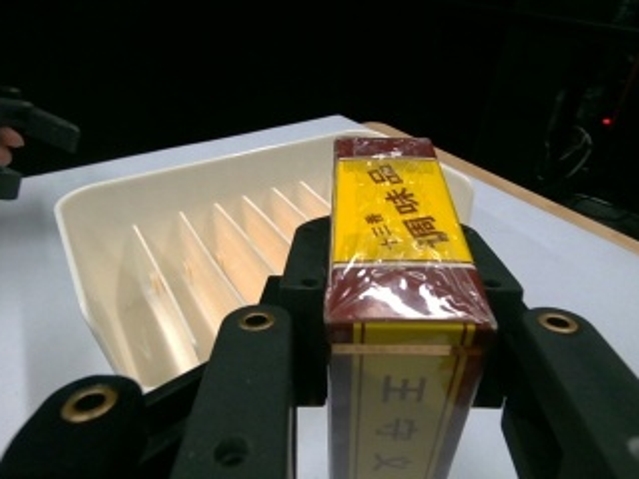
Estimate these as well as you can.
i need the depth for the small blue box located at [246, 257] No small blue box in view
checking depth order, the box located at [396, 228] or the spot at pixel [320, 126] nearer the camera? The box located at [396, 228]
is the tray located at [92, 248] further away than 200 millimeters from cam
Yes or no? Yes
